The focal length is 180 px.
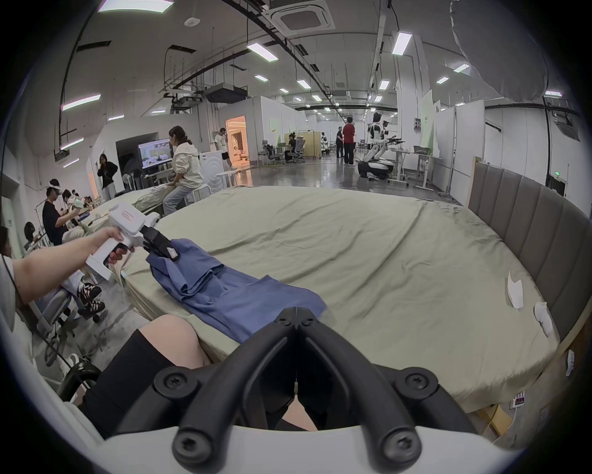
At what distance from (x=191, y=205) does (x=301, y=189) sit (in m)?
0.789

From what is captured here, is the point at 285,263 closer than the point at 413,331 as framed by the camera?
No

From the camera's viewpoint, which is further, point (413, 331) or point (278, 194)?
point (278, 194)

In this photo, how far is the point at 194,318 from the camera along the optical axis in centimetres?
31.5

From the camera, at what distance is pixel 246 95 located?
18.793ft

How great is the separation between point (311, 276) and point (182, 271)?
32.8 cm

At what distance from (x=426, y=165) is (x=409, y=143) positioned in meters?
2.469

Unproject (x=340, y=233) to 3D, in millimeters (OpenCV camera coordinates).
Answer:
(157, -15, 606)

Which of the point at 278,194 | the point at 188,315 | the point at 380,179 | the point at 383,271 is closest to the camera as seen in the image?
the point at 188,315

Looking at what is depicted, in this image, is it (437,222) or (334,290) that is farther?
(437,222)

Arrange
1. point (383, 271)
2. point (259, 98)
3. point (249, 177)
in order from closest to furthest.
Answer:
point (383, 271)
point (249, 177)
point (259, 98)

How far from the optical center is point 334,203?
2.919 ft

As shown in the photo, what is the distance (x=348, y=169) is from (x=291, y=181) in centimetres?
206.3

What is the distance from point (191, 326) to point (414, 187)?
4.060 metres

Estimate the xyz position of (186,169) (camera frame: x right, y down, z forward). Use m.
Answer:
(-1.193, -0.739, 1.572)

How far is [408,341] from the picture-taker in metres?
0.244

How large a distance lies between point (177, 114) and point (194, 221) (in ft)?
26.520

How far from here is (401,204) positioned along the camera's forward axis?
2.845 feet

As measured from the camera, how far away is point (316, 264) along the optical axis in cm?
46.4

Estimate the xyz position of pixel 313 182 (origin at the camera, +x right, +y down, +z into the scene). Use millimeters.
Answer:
(358, -1152, 3584)

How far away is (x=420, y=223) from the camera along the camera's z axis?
64.9 centimetres

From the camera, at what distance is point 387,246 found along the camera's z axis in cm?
51.8

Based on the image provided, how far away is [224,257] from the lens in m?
0.512
